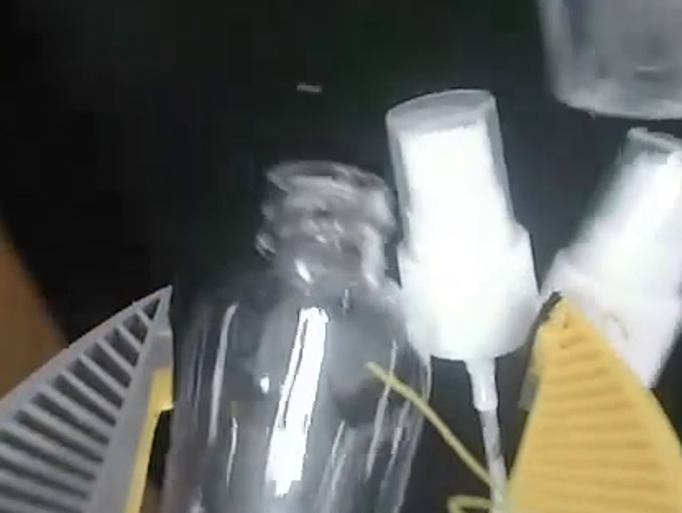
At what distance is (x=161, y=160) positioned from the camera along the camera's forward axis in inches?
5.51

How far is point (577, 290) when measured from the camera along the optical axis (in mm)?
149

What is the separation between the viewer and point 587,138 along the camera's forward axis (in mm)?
142

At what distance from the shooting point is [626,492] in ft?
0.304

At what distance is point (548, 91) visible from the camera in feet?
0.454

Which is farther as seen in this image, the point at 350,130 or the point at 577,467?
the point at 350,130

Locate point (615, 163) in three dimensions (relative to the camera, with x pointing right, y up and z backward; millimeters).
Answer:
(51, 17, -145)

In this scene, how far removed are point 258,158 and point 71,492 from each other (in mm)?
72

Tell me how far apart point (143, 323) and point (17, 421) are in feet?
0.089

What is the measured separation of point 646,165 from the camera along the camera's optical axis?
0.460 feet

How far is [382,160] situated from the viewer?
5.61 inches

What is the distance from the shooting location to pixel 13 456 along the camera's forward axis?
89 millimetres

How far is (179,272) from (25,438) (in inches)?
2.43

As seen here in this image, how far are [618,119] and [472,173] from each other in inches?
1.11

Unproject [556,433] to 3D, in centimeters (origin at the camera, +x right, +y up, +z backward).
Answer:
(2.7, -2.3, -10.2)

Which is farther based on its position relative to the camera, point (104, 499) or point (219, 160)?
point (219, 160)

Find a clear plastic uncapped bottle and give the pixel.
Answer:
(280, 398)

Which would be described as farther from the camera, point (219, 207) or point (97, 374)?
point (219, 207)
